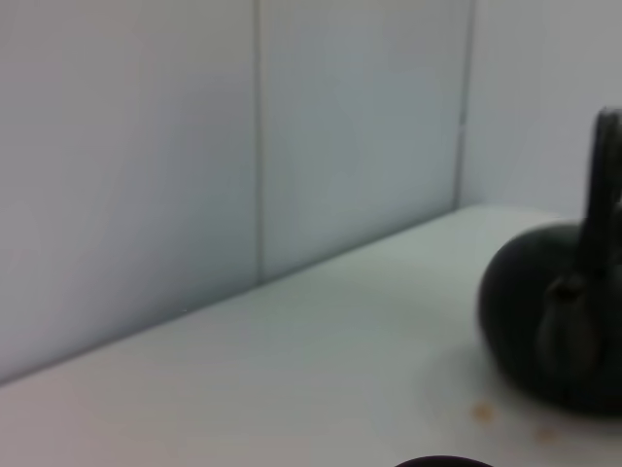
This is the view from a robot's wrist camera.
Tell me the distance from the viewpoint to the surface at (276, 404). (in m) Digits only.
0.347
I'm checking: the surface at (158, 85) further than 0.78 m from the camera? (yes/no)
No.
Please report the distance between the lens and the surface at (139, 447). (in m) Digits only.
0.311
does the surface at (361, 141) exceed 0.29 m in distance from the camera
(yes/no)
Yes.
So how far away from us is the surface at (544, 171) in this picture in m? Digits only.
0.764
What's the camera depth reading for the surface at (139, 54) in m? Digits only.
0.411
